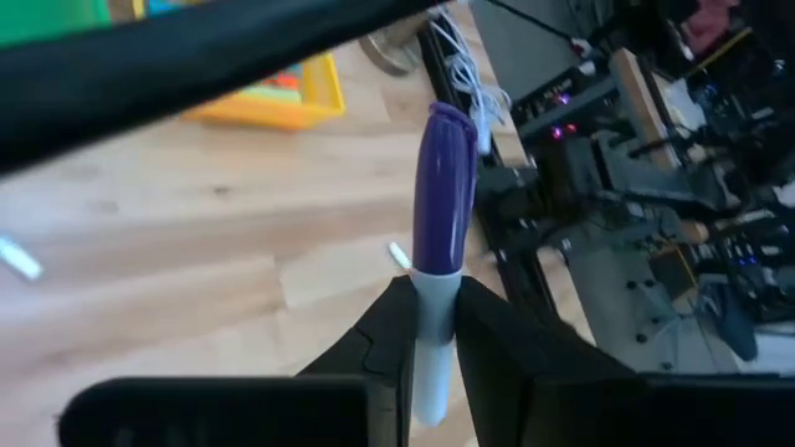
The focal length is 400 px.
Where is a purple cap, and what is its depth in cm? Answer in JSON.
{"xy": [449, 149], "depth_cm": 8.7}
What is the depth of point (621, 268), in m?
3.040
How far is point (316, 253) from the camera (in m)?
0.352
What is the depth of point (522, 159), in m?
0.664
